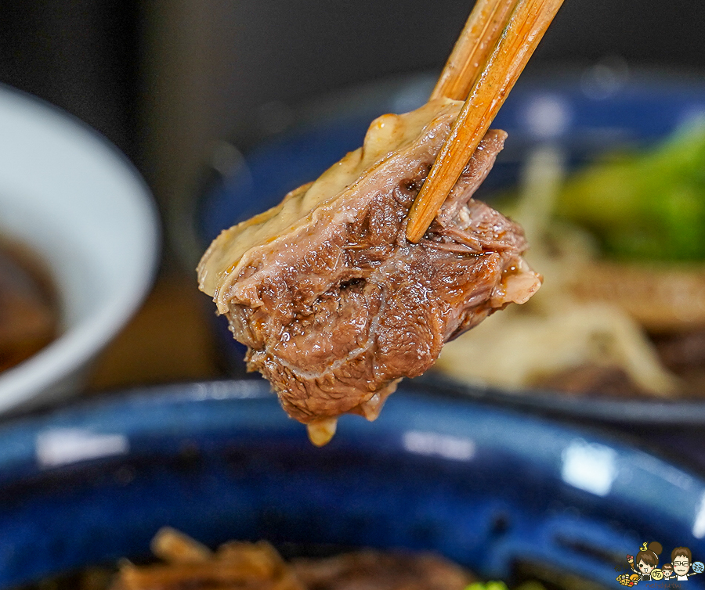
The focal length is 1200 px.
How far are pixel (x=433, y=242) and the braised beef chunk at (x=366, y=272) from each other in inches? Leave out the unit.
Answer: 0.5
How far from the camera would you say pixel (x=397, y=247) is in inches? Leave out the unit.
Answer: 7.6
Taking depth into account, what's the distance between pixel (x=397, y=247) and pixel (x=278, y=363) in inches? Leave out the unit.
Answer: 1.1
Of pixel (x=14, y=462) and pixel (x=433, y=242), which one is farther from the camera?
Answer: pixel (x=14, y=462)
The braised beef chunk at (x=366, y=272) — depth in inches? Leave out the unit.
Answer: 7.7
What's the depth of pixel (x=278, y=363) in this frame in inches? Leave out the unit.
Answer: 7.7
